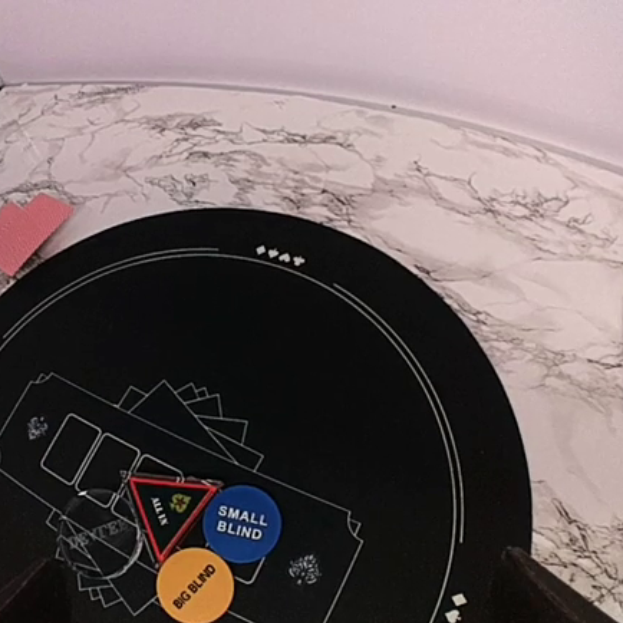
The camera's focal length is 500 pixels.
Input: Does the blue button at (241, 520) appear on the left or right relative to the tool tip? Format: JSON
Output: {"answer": "left"}
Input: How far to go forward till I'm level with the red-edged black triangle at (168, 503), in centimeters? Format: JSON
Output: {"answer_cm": 16}
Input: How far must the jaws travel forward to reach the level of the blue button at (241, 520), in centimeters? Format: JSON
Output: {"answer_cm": 15}
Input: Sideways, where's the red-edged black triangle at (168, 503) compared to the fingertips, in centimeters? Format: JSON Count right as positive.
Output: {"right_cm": -7}
